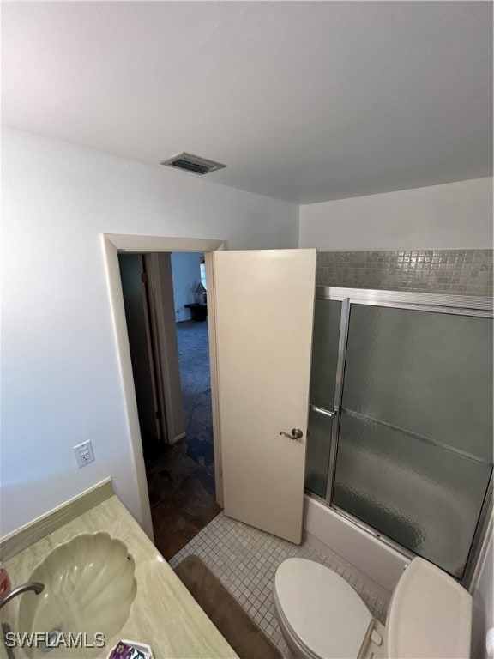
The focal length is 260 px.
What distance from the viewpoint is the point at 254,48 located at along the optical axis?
21.1 inches

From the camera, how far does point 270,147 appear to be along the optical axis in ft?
3.37

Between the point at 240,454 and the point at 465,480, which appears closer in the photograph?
the point at 465,480

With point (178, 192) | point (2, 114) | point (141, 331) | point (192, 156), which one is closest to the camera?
point (2, 114)

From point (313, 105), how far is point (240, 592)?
2296 mm

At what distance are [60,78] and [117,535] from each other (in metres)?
1.60

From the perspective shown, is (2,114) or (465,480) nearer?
(2,114)

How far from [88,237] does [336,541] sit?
223 centimetres

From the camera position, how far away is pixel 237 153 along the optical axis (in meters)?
1.08

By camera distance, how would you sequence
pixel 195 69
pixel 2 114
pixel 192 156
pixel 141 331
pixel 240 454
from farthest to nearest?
pixel 141 331 → pixel 240 454 → pixel 192 156 → pixel 2 114 → pixel 195 69

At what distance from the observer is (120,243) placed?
1.16 meters

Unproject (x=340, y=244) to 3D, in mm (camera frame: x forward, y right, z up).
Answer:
(1992, 706, 648)

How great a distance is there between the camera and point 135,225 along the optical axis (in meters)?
1.20

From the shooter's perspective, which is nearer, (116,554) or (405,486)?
(116,554)

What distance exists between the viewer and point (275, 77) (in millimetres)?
625

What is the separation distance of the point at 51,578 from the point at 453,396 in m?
1.89

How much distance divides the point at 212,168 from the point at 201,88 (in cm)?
61

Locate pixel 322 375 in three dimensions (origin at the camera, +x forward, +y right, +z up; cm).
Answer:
(167, 48, -29)

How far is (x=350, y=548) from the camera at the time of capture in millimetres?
1639

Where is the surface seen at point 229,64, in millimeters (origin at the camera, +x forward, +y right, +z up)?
(583, -39, 587)

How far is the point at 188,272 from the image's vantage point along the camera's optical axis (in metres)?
7.25

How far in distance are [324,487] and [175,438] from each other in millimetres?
1574

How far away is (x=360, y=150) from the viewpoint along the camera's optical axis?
105 centimetres
